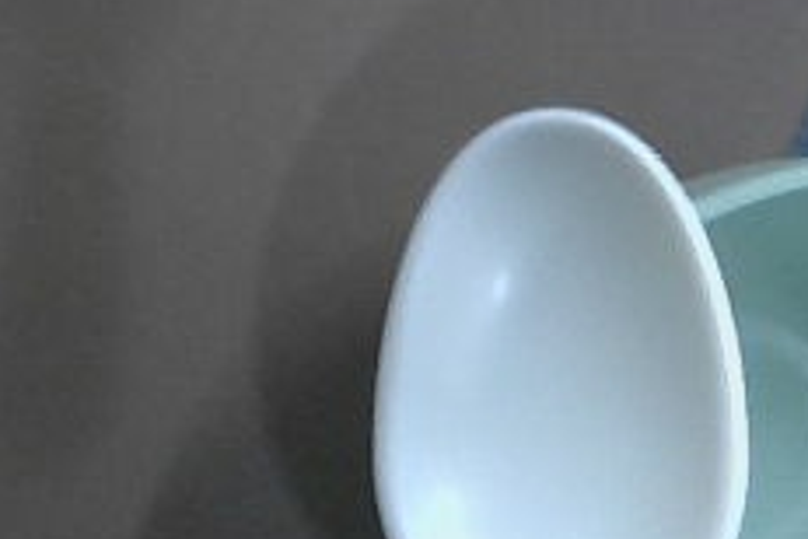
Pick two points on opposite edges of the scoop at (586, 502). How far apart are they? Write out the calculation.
Real size ≈ 3.5 cm
Opposite edges: (379, 502), (743, 502)
Size in pixels = 743 - 379 = 364 px
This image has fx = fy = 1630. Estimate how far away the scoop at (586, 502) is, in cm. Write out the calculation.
Depth = focal length · real size / size in pixels = 1630 · 3.5 / 364 = 15.7 cm
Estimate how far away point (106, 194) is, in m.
0.271
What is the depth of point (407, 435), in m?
0.160
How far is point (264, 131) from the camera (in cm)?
27.5
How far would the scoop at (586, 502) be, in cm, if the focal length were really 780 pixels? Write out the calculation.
Depth = focal length · real size / size in pixels = 780 · 3.5 / 364 = 7.5 cm
